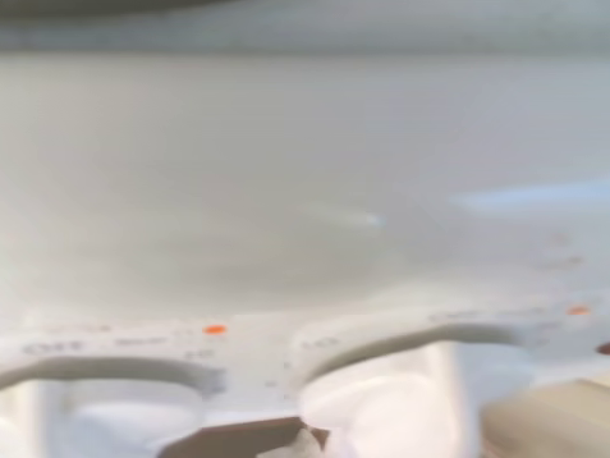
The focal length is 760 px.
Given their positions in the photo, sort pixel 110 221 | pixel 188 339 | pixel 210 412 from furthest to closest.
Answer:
pixel 210 412 > pixel 188 339 > pixel 110 221

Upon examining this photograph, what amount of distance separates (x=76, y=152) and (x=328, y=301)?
49 mm

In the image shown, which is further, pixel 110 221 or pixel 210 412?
pixel 210 412

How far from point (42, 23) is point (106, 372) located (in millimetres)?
61

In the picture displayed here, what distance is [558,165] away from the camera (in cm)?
11.5

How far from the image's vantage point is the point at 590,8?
121 mm

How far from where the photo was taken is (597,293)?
146 mm

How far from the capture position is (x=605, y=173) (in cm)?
11.8

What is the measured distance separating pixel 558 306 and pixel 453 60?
0.060 meters

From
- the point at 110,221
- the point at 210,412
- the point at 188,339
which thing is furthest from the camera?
the point at 210,412

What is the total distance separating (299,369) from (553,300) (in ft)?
0.163

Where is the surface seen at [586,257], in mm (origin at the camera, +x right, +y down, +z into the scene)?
(48, 5, 132)

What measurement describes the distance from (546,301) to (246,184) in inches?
2.70

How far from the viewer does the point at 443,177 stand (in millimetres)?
111

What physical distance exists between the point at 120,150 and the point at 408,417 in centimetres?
8.5

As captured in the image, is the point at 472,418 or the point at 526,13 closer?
the point at 526,13

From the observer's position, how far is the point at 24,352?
0.400 ft

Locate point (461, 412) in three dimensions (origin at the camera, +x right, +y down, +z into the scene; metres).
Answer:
(0.029, 0.035, 0.147)

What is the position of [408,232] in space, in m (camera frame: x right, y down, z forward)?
(0.016, 0.000, 0.115)

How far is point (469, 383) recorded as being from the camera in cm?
14.7

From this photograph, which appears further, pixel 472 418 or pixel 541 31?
pixel 472 418

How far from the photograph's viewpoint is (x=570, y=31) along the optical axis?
0.394ft

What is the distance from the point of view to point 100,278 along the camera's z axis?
10.7cm
